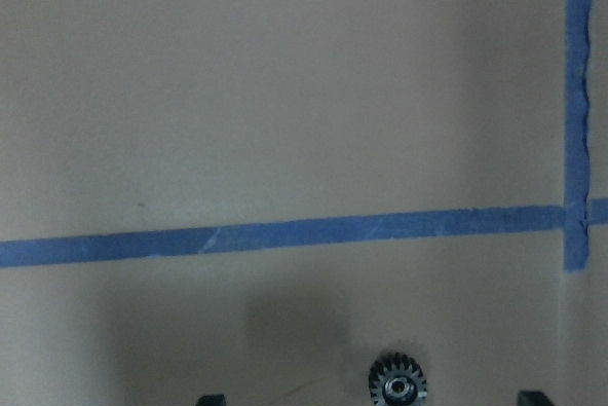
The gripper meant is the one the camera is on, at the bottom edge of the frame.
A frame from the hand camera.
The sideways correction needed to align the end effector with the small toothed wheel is 1.3 centimetres to the right.
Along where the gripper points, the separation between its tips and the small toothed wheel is 2.3 centimetres.
